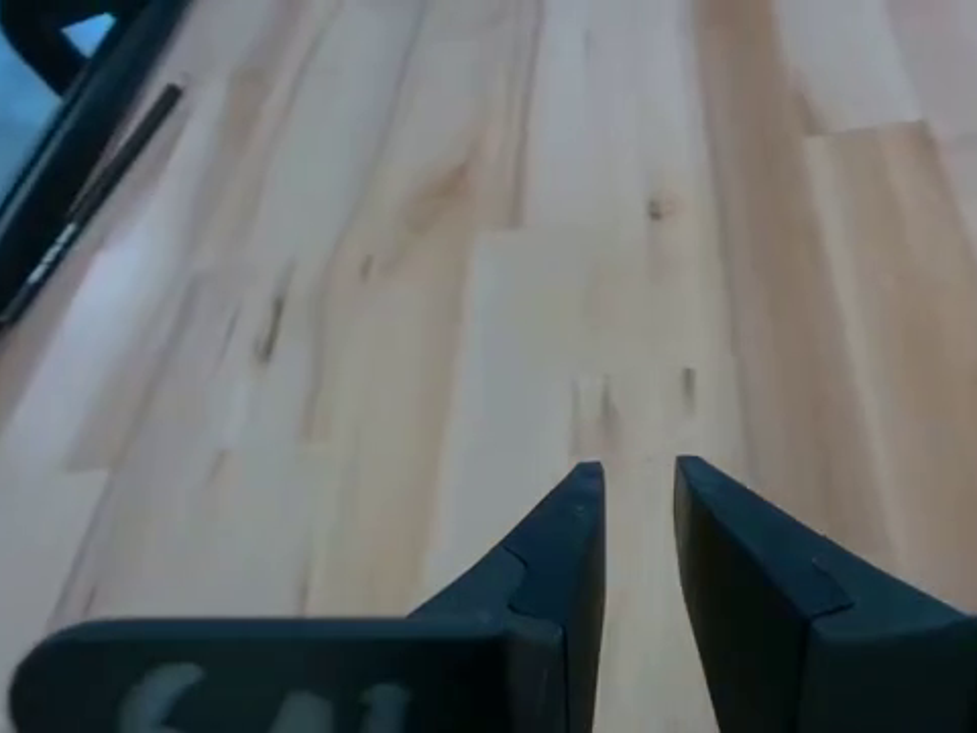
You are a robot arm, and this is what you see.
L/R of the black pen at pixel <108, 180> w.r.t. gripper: Left
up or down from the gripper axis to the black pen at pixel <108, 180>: Up
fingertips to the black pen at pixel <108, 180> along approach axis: 25.7 centimetres
